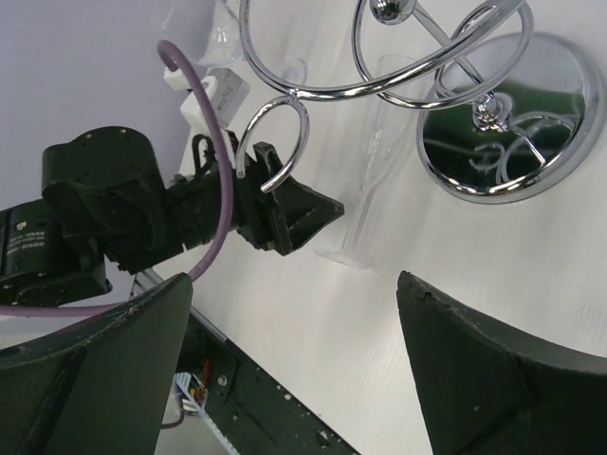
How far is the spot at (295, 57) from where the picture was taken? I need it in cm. About 54.1 centimeters
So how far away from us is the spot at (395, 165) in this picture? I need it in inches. About 15.5 inches
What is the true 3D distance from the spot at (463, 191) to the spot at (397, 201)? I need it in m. About 0.073 meters
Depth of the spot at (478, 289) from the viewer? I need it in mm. About 317 millimeters
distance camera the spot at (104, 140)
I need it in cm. About 24.0 centimeters
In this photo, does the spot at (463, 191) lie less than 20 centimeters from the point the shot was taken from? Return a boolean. False
